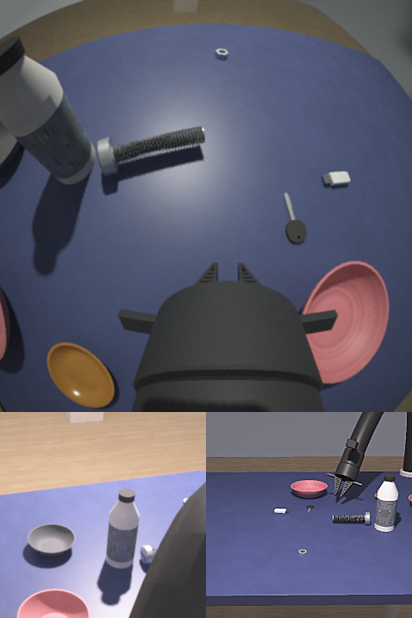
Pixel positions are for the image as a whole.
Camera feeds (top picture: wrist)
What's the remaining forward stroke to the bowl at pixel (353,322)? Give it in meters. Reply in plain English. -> Along the tool axis, the bowl at pixel (353,322) sits beyond the tool tip by 0.010m.
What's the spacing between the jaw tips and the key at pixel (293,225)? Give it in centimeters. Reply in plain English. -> The separation between the fingertips and the key at pixel (293,225) measures 10.0cm.
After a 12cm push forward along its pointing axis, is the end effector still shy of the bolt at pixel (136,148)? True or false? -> False.
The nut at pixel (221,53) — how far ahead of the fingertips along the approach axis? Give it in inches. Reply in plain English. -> Along the tool axis, the nut at pixel (221,53) sits beyond the tool tip by 8.2in.
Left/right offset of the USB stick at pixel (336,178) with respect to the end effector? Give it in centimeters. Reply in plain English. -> The side offset from the fingertips to the USB stick at pixel (336,178) works out to 14.3cm right.
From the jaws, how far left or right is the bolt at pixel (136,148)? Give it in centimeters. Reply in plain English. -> The side-to-side move that centers the gripper on the bolt at pixel (136,148) is 9.0cm left.
